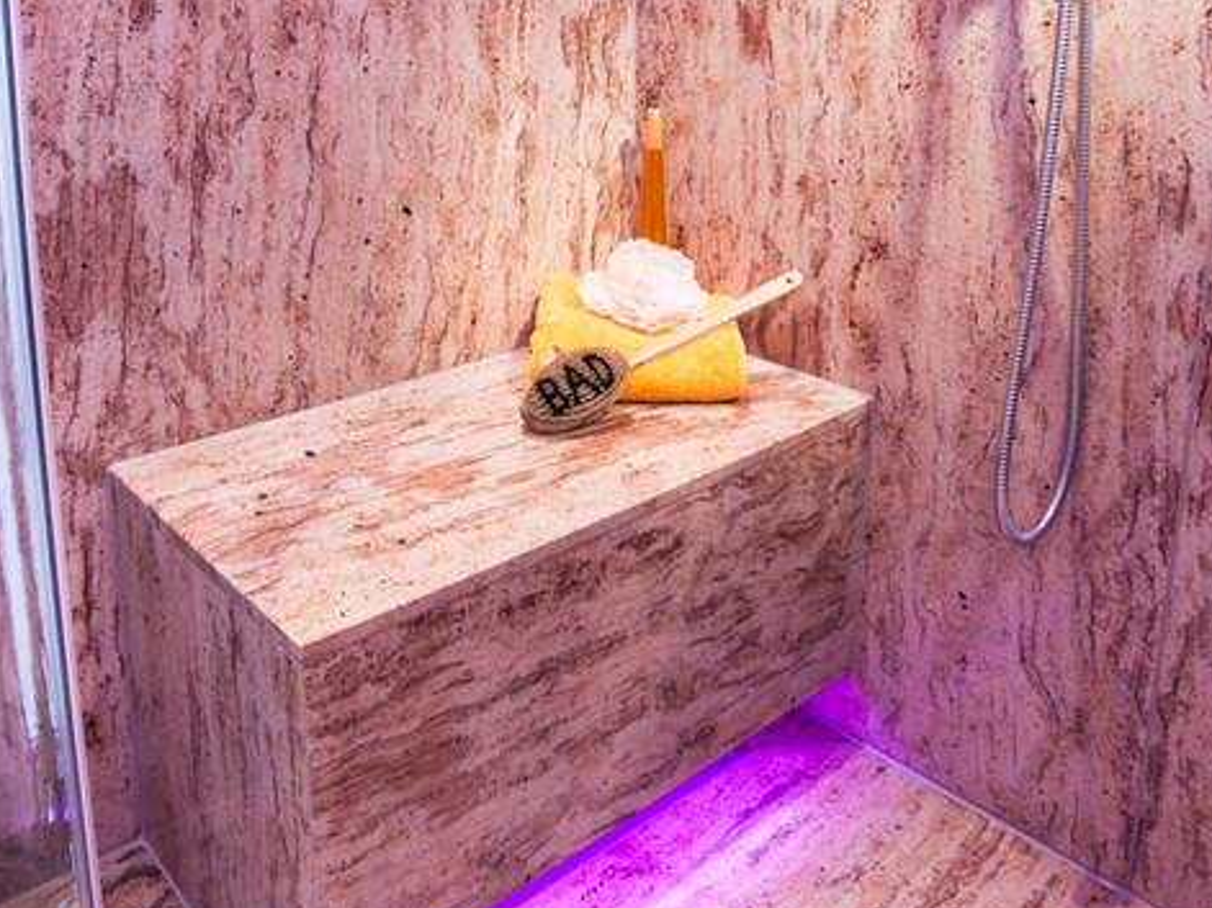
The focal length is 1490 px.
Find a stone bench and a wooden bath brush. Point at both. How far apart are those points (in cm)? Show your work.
Stone bench: at (459, 641), depth ≈ 138.3 cm
Wooden bath brush: at (608, 369), depth ≈ 167.4 cm
Offset across the image ≈ 29.1 cm
Depth offset = 167.4 - 138.3 = 29.1 cm
Straight-line distance = √(offset across the image² + depth offset²) = √(29.1² + 29.1²) = 41.2 cm
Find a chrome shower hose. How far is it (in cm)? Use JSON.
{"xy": [1048, 183], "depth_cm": 151.5}
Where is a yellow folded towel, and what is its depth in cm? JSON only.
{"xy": [662, 374], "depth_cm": 172.4}
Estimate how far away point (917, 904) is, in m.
1.630
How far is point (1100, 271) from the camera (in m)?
1.525
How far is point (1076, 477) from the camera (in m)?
1.585
